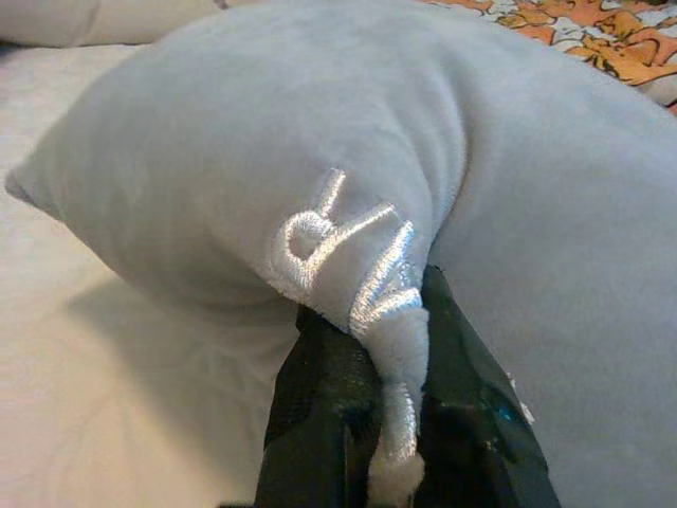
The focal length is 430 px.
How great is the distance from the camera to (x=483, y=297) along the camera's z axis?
10.4 centimetres

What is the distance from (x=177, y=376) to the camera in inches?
10.70

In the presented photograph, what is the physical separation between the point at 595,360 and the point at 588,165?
2.21 inches

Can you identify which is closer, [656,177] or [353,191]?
[353,191]

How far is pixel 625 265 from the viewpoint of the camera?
0.099 metres

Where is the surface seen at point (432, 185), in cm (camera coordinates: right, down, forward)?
(2.1, -1.6, 10.0)

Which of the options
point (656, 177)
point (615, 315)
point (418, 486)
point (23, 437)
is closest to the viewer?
point (418, 486)

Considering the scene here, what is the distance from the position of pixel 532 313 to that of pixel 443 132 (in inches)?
1.95

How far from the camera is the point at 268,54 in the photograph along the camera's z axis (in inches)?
5.34

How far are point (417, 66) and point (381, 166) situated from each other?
0.058 metres

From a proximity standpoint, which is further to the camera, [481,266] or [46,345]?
[46,345]

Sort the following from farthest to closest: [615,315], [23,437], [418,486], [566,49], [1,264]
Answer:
[566,49]
[1,264]
[23,437]
[615,315]
[418,486]

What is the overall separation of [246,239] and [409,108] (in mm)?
55

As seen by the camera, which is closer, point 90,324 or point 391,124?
point 391,124

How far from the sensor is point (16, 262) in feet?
1.156

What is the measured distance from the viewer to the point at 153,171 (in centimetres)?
13.2

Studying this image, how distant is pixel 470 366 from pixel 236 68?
11.3 centimetres

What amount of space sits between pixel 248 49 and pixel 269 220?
3.45 inches

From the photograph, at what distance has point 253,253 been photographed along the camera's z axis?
3.29 inches

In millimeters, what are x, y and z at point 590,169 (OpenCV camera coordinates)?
(67, -23, 116)

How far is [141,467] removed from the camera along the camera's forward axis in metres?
0.231

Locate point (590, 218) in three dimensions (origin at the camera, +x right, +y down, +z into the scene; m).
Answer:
(0.062, -0.009, 0.108)

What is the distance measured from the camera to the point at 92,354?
287 millimetres
